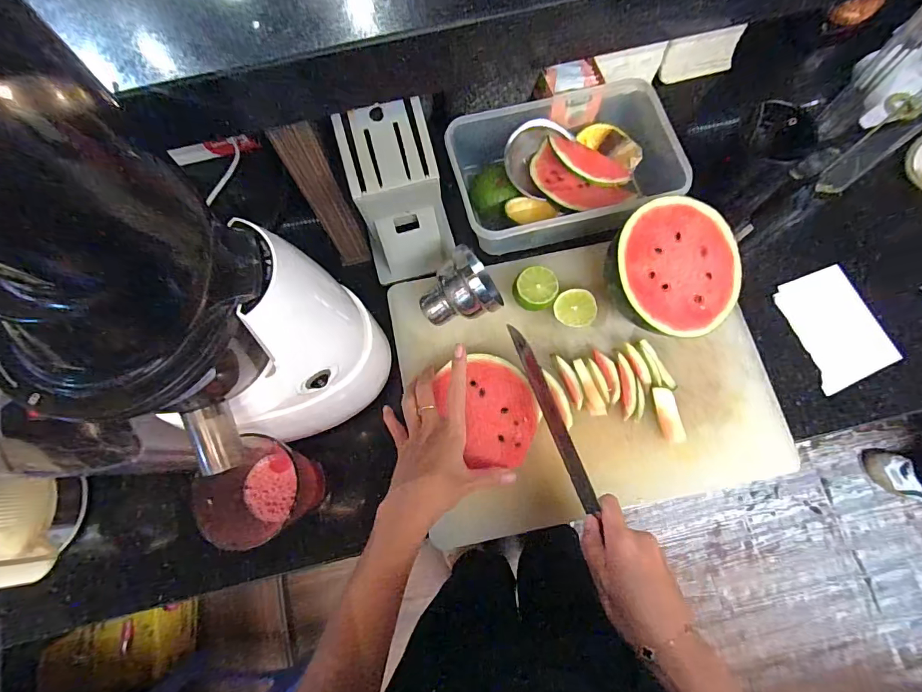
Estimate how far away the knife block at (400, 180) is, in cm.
46.0
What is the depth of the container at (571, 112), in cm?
54.7
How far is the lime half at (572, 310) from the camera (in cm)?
50.5
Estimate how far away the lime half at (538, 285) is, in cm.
50.0
